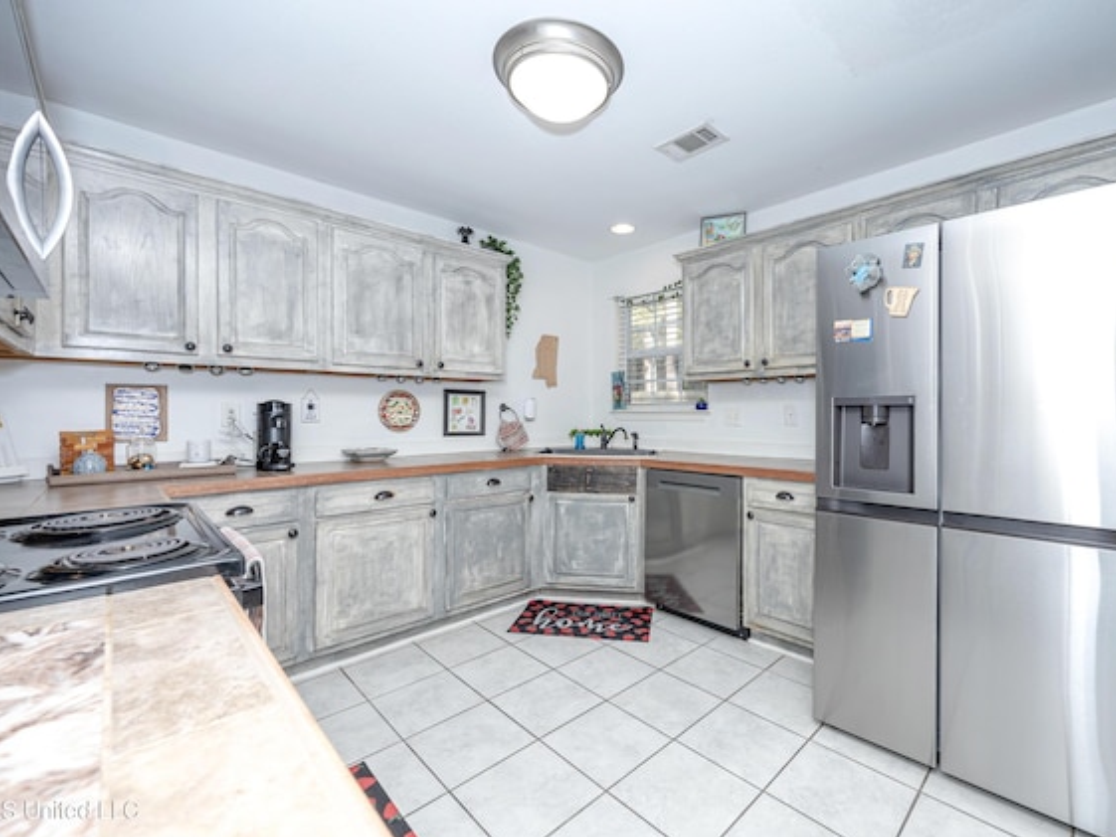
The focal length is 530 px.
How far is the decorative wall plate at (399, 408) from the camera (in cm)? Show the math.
Edges: (377, 411), (421, 411)
Physical size ≈ 26.7 cm
Size in pixels = 421 - 377 = 44 px
Distance = focal length · physical size / size in pixels = 530 · 26.7 / 44 = 321.6 cm
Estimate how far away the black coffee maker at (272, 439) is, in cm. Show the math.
Edges: (274, 399), (274, 471)
Physical size ≈ 35.1 cm
Size in pixels = 471 - 399 = 72 px
Distance = focal length · physical size / size in pixels = 530 · 35.1 / 72 = 258.4 cm
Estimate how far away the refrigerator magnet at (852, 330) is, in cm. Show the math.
Edges: (832, 331), (872, 330)
Physical size ≈ 14.4 cm
Size in pixels = √((872 - 832)² + (331 - 330)²) = 40 px
Distance = focal length · physical size / size in pixels = 530 · 14.4 / 40 = 190.8 cm
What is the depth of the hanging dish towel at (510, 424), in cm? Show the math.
Edges: (510, 405), (506, 452)
Physical size ≈ 32.7 cm
Size in pixels = √((510 - 506)² + (452 - 405)²) = 47 px
Distance = focal length · physical size / size in pixels = 530 · 32.7 / 47 = 368.7 cm
